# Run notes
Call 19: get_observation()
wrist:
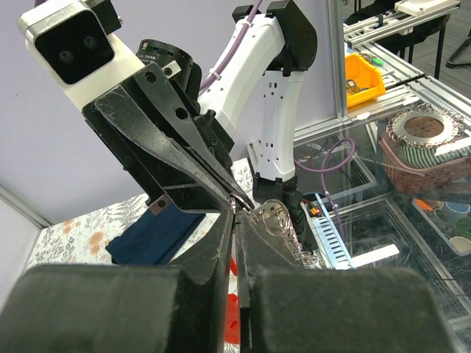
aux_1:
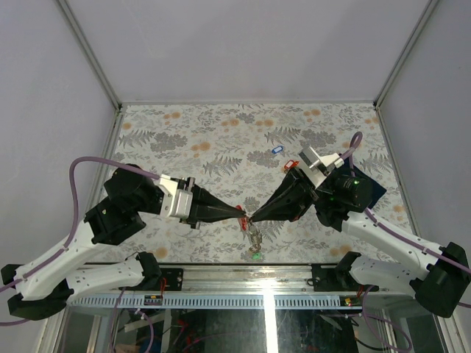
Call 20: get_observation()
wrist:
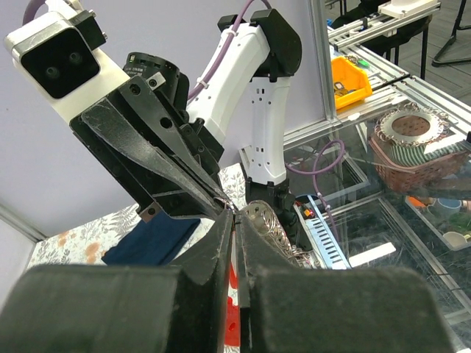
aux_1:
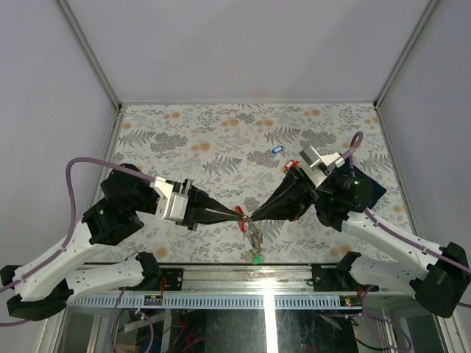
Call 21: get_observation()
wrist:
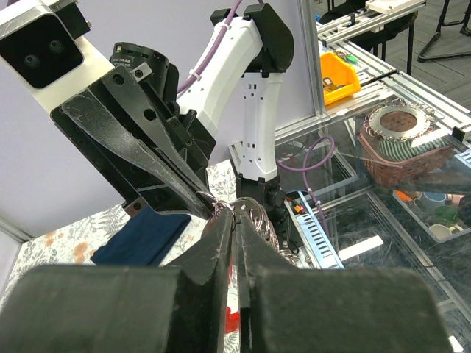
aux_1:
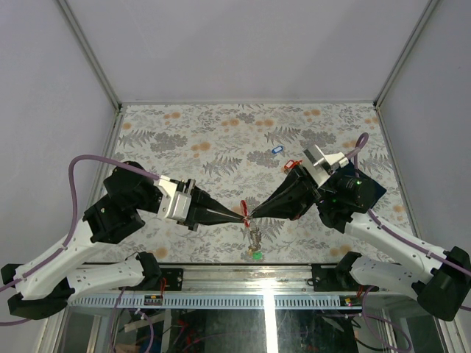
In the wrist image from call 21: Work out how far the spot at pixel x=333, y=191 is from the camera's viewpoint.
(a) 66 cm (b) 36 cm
a
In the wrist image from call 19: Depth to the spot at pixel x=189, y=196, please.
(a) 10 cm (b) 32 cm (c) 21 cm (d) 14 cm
c
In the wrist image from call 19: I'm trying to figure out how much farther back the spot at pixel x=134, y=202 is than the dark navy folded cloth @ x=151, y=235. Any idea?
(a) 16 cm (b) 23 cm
a
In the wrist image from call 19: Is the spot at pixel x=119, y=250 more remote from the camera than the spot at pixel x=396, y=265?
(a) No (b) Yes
b
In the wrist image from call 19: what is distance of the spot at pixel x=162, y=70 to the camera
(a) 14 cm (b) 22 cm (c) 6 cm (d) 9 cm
b
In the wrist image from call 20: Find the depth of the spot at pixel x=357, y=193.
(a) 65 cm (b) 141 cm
a
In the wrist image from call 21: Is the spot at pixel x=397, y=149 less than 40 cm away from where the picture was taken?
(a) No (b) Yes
a
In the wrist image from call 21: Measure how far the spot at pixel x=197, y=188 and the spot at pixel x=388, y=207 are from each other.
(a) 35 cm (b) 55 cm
b
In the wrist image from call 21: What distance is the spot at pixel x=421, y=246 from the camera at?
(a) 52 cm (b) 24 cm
a
